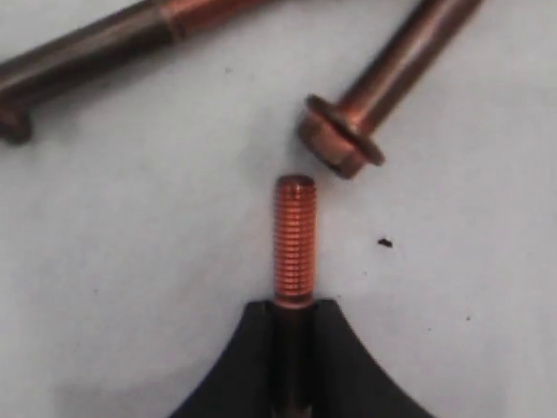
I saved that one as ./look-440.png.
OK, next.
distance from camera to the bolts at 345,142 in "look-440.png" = 0.087 metres
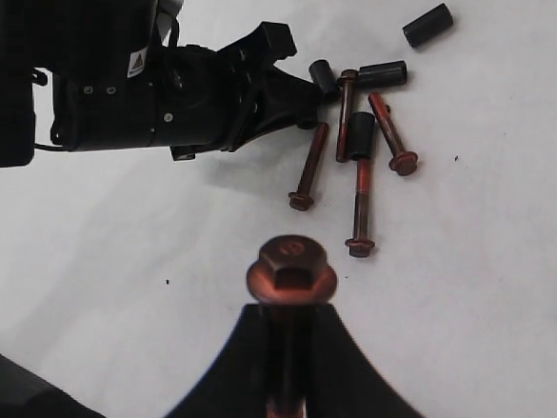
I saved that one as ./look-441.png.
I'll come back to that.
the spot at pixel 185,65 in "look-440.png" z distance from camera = 0.093 metres
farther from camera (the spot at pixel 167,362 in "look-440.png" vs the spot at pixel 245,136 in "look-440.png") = The spot at pixel 167,362 in "look-440.png"
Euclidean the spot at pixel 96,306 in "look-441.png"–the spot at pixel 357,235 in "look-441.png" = 0.260 metres
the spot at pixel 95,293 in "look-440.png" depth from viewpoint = 0.111 metres
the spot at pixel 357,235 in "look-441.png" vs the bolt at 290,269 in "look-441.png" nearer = The bolt at 290,269 in "look-441.png"
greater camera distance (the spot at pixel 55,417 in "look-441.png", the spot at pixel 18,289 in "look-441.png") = The spot at pixel 18,289 in "look-441.png"
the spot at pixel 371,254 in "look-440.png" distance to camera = 0.113 metres
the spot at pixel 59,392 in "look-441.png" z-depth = 0.430 metres
